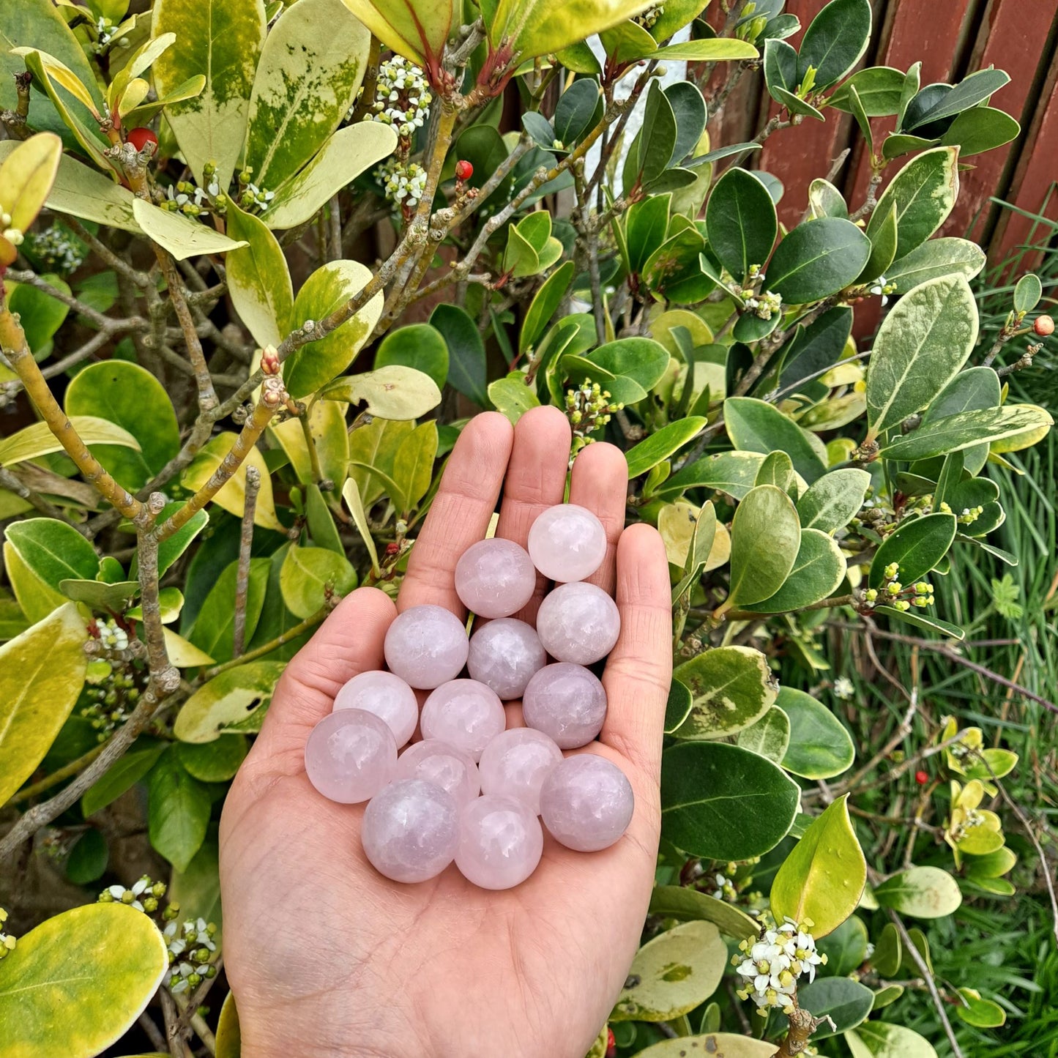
Prompt: Which one is farther, camera-wise: the glossy leaf at (822, 873) or point (433, 734)? Answer in a sentence.
Response: Out of the glossy leaf at (822, 873) and point (433, 734), the one further from the camera is point (433, 734).

Prompt: Give me the depth of the green leaf at (919, 349). Answer in a sentence.
Response: The camera is separated from the green leaf at (919, 349) by 35.2 centimeters.

Prompt: How far away from the viewer does point (370, 738) sit? Answer in a sentence.
Response: In this image, the depth of point (370, 738) is roughly 32.2 centimeters.

